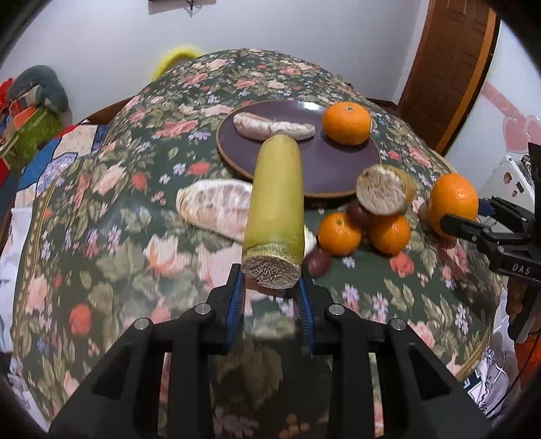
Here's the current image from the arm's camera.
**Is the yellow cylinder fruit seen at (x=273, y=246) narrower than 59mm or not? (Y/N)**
Y

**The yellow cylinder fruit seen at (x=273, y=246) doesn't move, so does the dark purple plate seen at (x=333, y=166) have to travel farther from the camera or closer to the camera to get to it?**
Closer

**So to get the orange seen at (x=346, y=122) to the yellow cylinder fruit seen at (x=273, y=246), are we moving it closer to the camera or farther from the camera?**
Closer

